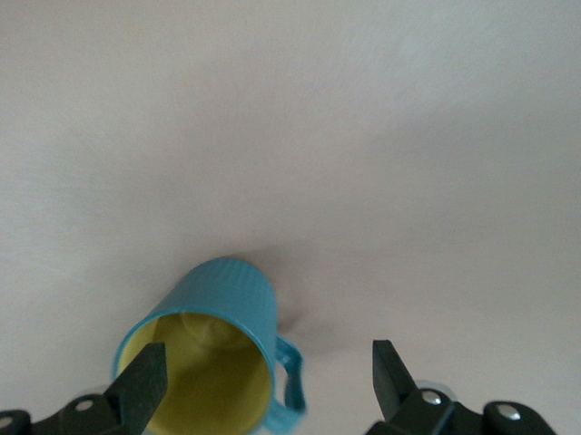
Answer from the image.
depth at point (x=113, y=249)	10.2 inches
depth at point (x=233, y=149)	9.8 inches
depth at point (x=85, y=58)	9.3 inches
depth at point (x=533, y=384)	11.1 inches
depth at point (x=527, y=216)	10.2 inches
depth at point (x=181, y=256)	10.3 inches
